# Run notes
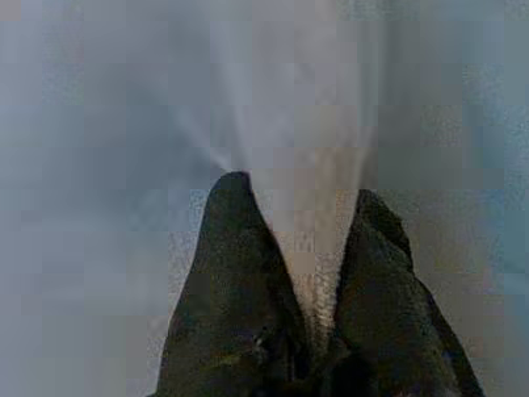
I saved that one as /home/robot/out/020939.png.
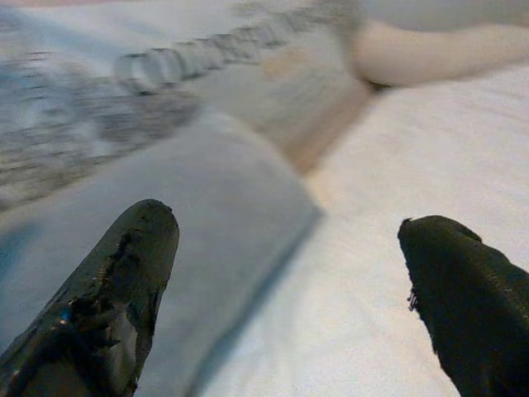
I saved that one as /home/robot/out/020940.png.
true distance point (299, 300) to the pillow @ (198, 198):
6.2 in
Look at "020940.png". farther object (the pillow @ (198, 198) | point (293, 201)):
Point (293, 201)
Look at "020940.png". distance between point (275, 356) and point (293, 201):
7.9 in
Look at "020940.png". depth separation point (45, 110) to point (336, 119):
17.5 in
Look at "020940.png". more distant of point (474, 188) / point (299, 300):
Point (474, 188)
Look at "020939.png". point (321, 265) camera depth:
2.7 in
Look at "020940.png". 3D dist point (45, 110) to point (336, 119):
24.1 in
